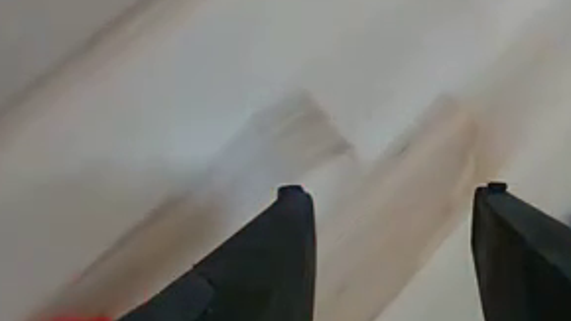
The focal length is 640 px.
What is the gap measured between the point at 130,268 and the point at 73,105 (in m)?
0.056

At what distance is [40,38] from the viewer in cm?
21.0

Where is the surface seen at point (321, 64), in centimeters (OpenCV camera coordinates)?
(1.4, -3.7, 23.9)

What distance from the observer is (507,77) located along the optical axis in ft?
0.870

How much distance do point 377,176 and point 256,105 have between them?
54 mm

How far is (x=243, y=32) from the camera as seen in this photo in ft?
0.756

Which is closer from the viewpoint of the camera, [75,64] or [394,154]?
[75,64]

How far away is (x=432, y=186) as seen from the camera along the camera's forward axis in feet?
0.827

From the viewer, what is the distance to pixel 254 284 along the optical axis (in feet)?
0.239

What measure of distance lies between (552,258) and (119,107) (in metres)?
0.169

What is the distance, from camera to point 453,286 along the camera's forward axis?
254 millimetres

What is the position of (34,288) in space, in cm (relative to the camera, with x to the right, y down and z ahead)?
(-7.7, 3.9, 20.8)

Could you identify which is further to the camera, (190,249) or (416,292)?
(416,292)

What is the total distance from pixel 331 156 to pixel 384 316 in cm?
6.4

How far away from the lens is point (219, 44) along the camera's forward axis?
8.96 inches

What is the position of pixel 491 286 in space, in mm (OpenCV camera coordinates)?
(31, 19, 95)

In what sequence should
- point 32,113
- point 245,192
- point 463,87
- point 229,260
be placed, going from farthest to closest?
point 463,87 → point 245,192 → point 32,113 → point 229,260

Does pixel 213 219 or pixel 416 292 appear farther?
pixel 416 292

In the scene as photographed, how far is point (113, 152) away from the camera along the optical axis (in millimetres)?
216

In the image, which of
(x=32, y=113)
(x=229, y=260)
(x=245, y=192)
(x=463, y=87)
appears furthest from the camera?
(x=463, y=87)

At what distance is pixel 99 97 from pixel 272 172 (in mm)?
64

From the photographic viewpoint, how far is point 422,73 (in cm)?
25.2
